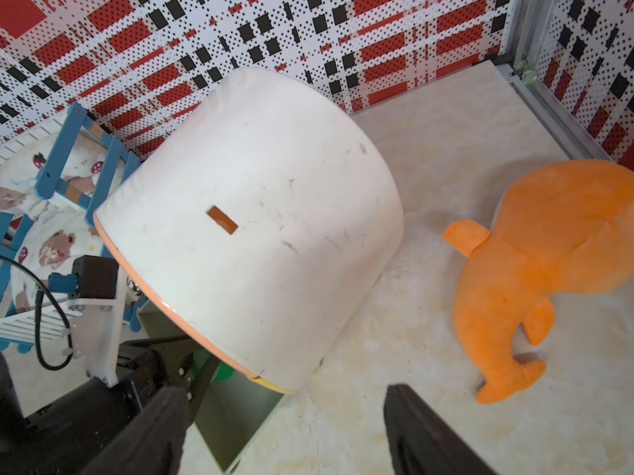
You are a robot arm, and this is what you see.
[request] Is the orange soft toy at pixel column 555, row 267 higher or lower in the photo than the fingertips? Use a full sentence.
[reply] In the photo, the orange soft toy at pixel column 555, row 267 appears higher than the fingertips.
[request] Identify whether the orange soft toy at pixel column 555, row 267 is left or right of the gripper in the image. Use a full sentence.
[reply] In the photo, the orange soft toy at pixel column 555, row 267 is found to the right of the gripper.
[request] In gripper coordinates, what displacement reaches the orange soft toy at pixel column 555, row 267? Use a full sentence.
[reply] In the end effector's own frame, reaching the orange soft toy at pixel column 555, row 267 takes a move of 235 millimeters right, 40 millimeters down and 155 millimeters forward.
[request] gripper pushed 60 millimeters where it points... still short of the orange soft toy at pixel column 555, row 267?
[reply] yes
